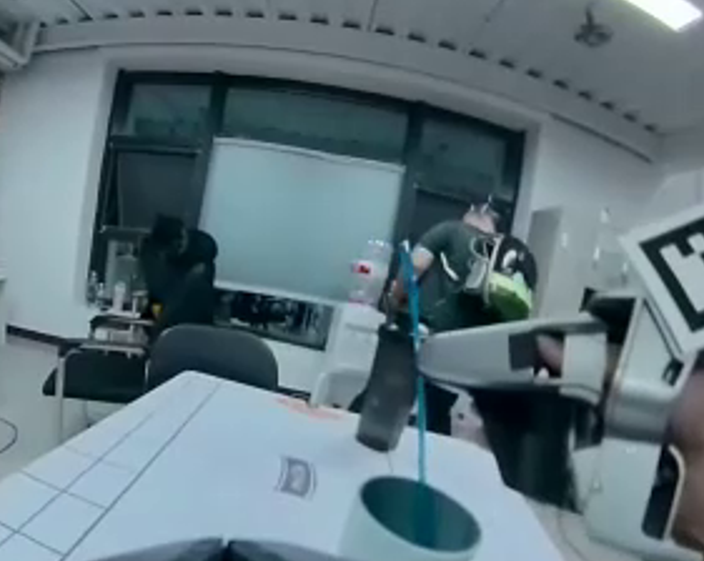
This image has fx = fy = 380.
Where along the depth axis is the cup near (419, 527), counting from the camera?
The camera is 23 centimetres from the cup near (419, 527).
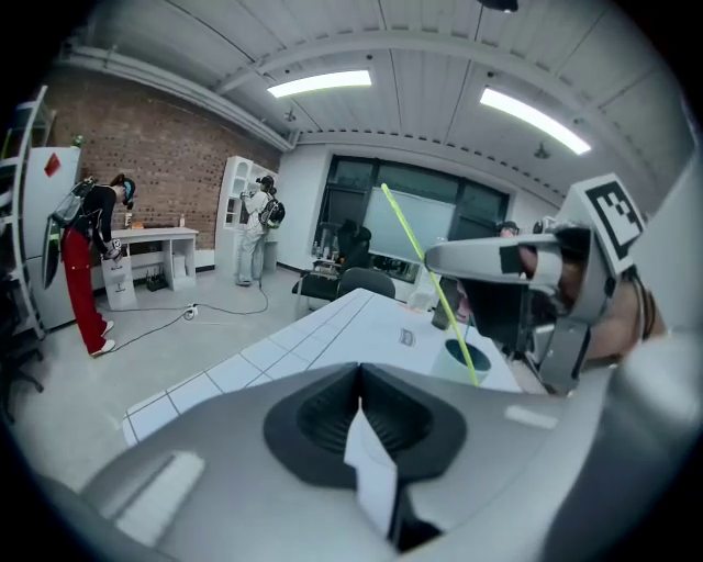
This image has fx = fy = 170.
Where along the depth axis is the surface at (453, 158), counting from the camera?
The camera is 209 centimetres from the surface at (453, 158).
